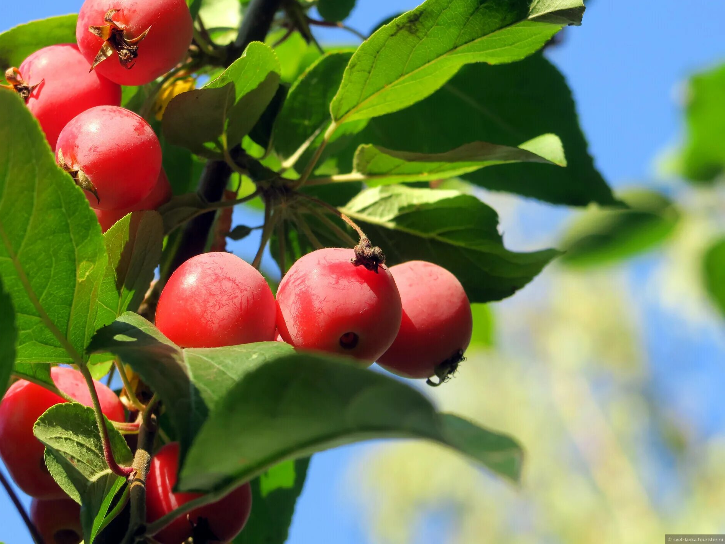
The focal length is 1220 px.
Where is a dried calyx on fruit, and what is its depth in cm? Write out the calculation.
Location: (116, 40)
Opposite edges: (104, 17), (132, 65)
Apparent span = sqrt((132 - 104)^2 + (65 - 17)^2) = 56 px
True span: about 1.3 cm
Depth = focal length * true span / apparent span = 1220 * 1.3 / 56 = 28.3 cm
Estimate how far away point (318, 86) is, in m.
0.32
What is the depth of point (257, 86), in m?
0.29
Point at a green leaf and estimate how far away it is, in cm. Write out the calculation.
Location: (324, 422)
Opposite edges: (203, 427), (509, 438)
Apparent span = sqrt((509 - 203)^2 + (438 - 427)^2) = 306 px
True span: about 5.4 cm
Depth = focal length * true span / apparent span = 1220 * 5.4 / 306 = 21.5 cm
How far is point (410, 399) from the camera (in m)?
0.21
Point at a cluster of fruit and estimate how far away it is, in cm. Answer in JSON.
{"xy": [94, 84], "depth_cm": 29.5}
